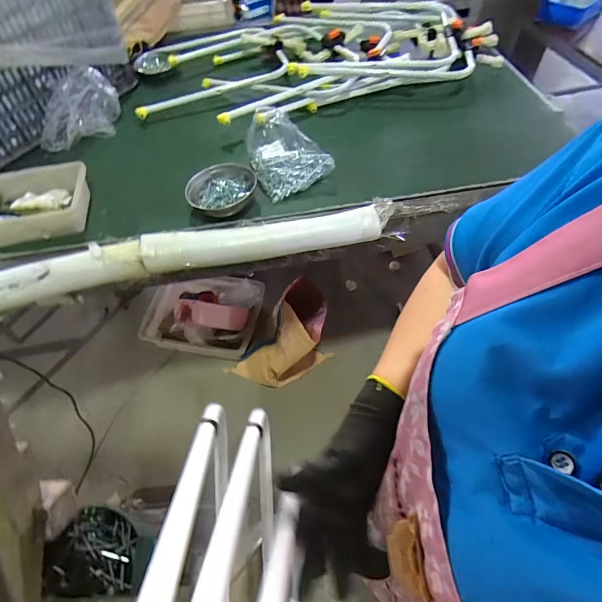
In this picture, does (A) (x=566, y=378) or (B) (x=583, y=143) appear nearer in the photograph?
(A) (x=566, y=378)

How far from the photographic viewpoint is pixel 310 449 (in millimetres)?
1594

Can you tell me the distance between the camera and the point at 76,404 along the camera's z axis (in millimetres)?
1429

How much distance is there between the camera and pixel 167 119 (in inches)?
42.50

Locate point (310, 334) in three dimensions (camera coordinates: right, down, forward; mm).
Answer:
(31, 112, 1241)

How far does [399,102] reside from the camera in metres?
1.105

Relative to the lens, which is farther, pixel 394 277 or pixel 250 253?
pixel 394 277

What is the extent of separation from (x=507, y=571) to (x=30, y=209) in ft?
3.157

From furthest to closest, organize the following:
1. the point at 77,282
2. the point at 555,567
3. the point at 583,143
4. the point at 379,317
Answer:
the point at 379,317, the point at 77,282, the point at 583,143, the point at 555,567

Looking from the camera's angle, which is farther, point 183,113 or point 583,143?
point 183,113

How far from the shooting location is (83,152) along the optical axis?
1.032 meters

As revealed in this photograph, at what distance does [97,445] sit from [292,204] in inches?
49.20

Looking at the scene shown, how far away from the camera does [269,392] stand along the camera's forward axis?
4.991 feet

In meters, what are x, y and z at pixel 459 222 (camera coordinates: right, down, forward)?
(0.161, -0.080, 0.384)

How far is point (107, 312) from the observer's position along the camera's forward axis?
1.882 meters

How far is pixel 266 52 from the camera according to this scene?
132.6 cm

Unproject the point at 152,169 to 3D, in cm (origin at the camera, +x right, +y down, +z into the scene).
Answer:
(-45.5, -40.2, 115.0)

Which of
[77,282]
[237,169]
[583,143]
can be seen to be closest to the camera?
[583,143]

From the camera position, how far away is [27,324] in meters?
1.655

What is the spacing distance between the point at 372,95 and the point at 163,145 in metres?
0.645

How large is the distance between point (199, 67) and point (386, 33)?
63.0cm

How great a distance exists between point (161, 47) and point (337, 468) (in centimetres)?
141.2

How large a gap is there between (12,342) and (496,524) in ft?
6.495
